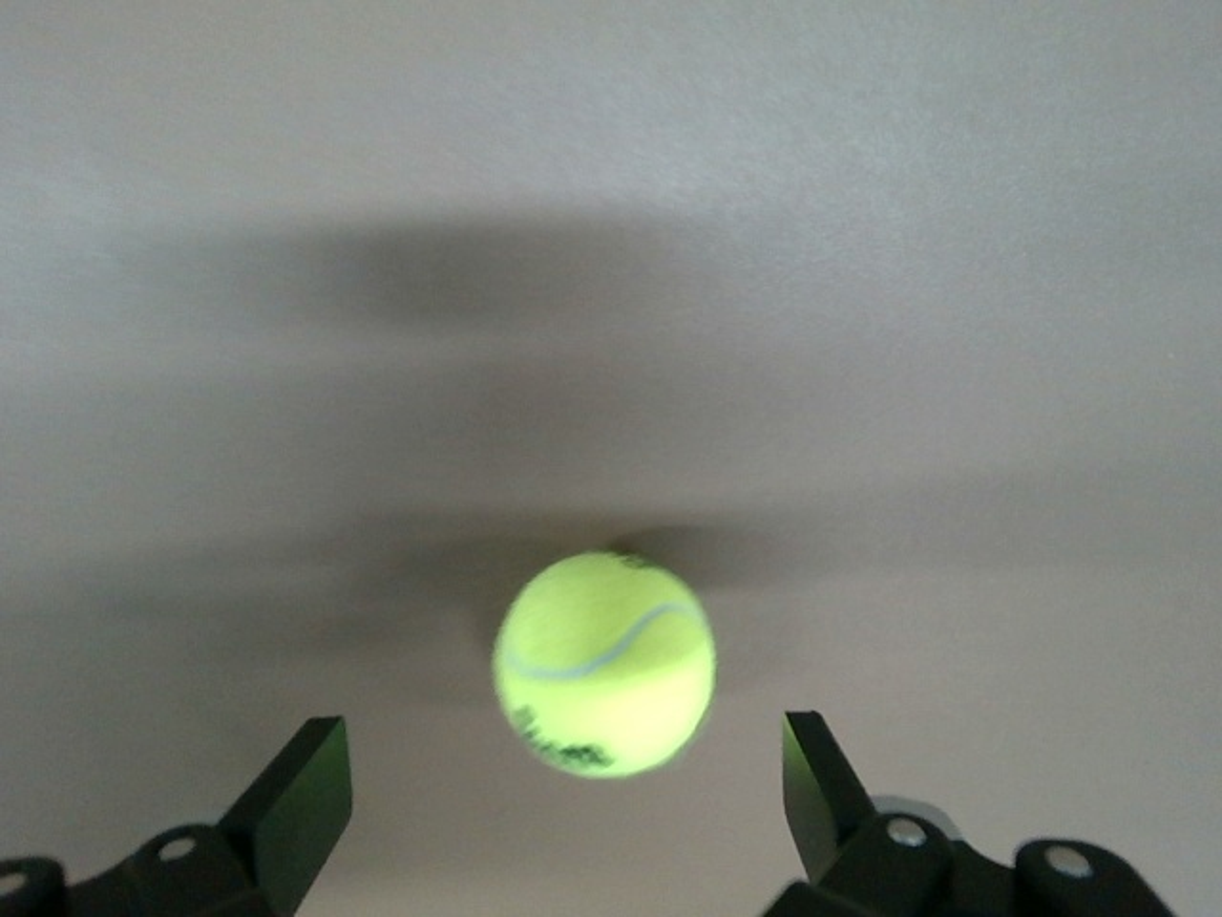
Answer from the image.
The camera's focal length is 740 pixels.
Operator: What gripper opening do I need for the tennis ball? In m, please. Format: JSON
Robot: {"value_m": 0.065}
